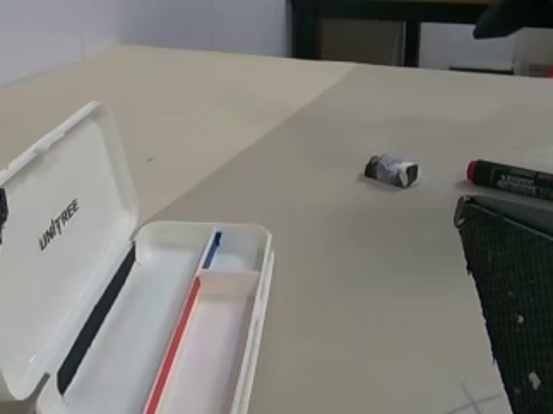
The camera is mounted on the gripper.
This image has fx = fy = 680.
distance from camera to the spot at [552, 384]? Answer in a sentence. In camera coordinates, the spot at [552, 384] has a depth of 0.084 meters.
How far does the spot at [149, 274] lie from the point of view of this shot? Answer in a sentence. The range from the camera to the spot at [149, 274] is 0.418 meters.
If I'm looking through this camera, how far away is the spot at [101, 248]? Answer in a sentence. The z-distance from the camera to the spot at [101, 248] is 0.381 meters.
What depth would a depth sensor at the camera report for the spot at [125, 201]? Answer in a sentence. The estimated depth of the spot at [125, 201] from the camera is 0.410 meters.
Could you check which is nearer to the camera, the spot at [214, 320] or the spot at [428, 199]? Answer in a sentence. Between the spot at [428, 199] and the spot at [214, 320], the nearer to the camera turns out to be the spot at [214, 320].
